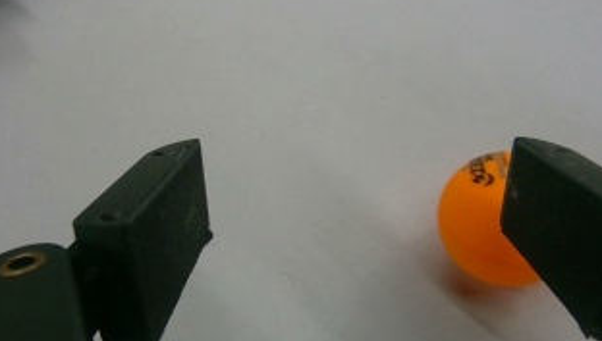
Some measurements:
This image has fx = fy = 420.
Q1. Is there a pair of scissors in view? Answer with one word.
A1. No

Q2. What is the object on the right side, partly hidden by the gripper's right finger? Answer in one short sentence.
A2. It is an orange ping-pong ball.

Q3. how far is the orange ball at pixel (481, 232) from the spot at pixel (446, 43) in real life
(in cm)
A3. Around 11.2 cm, point to point.

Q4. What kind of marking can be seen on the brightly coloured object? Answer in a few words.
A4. Dark printed lettering or logo

Q5. What's the depth to the orange ball at pixel (481, 232)? (in cm)
A5. Maybe 11.4 cm.

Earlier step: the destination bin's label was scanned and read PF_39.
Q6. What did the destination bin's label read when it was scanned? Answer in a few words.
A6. PF_39

